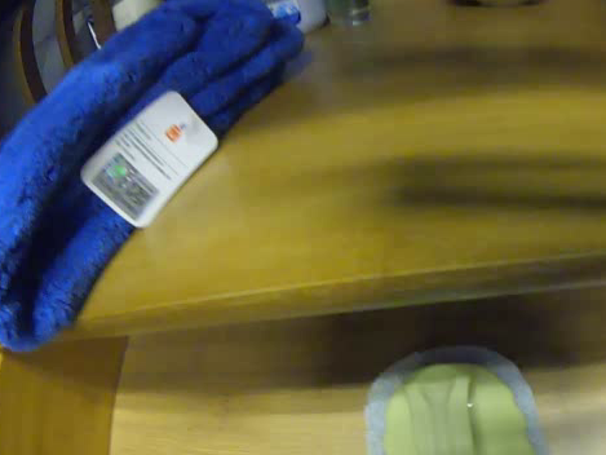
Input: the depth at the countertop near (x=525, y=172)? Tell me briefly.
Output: It's 9.9 cm away.
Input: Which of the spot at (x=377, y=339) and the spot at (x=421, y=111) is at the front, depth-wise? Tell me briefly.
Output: Looks like the spot at (x=421, y=111).
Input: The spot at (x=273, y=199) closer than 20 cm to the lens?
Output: Yes
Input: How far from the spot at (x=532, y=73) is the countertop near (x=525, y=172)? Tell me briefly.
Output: They're about 8.3 cm apart.
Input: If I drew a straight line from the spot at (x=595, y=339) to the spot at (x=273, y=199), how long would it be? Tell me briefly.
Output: Estimated: 16.5 cm.
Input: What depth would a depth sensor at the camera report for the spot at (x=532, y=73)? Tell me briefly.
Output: Its depth is about 14.8 cm.
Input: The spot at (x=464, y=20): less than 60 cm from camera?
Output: Yes
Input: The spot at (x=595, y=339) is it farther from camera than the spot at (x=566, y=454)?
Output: Yes
